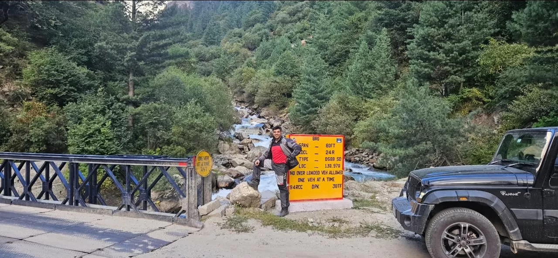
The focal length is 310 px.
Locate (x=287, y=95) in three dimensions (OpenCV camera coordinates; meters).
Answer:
(1.39, -5.51, 50.56)

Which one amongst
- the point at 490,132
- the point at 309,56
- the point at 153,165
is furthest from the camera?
the point at 309,56

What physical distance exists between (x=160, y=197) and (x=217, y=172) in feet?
19.2

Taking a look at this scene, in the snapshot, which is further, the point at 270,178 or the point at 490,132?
the point at 270,178

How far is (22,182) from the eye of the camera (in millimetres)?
7906

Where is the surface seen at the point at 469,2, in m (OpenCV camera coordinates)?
(14.25, -9.47, 23.08)

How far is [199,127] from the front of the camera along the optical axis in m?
25.8

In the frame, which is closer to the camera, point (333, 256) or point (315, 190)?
point (333, 256)

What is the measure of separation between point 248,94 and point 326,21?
19.3 metres

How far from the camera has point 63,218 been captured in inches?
262

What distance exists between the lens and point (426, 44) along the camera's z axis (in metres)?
24.0

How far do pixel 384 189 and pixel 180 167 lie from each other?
279 inches

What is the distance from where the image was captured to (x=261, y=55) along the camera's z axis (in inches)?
2933

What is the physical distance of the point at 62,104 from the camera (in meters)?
22.8

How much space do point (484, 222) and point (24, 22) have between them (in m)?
35.9

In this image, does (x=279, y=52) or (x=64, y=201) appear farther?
(x=279, y=52)

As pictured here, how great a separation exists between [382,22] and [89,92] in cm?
3343

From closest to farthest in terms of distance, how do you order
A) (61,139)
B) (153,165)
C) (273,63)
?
1. (153,165)
2. (61,139)
3. (273,63)

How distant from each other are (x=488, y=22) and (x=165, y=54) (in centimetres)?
2524

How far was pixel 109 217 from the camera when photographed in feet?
22.1

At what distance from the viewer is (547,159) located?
4.11m

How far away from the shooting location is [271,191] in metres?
9.25

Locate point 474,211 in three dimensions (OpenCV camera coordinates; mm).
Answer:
(2705, 1143, 4254)
